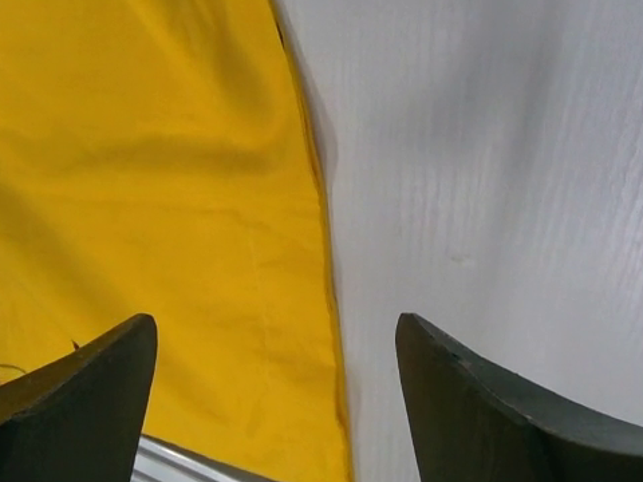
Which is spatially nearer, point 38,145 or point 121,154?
point 121,154

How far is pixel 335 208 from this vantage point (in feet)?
0.809

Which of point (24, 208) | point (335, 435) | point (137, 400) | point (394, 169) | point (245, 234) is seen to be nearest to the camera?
point (137, 400)

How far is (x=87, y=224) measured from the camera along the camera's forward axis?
31.6 centimetres

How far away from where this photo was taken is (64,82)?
11.03 inches

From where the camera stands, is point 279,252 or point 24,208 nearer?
point 279,252

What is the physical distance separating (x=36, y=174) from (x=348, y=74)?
21.5cm

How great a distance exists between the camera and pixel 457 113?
0.685 feet

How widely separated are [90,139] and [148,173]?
1.65 inches

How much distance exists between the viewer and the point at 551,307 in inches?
8.81

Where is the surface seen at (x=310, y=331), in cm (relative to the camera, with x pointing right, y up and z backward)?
(-0.6, -4.8, -28.0)

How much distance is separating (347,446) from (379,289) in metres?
0.108

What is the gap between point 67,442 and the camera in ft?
0.276

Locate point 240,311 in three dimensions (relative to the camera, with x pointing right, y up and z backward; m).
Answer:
(-0.046, -0.040, -0.294)

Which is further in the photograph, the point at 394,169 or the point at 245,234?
the point at 245,234

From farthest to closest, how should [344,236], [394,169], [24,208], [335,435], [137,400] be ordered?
[24,208]
[335,435]
[344,236]
[394,169]
[137,400]

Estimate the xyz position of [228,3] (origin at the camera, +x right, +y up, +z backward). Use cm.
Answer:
(-4.0, 10.3, -22.5)

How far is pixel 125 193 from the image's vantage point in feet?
0.962

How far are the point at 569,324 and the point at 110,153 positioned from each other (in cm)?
24.4

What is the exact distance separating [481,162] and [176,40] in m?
0.148

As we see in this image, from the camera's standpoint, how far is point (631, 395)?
0.738 feet

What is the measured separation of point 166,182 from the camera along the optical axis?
10.95 inches

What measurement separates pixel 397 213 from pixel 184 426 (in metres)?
0.228
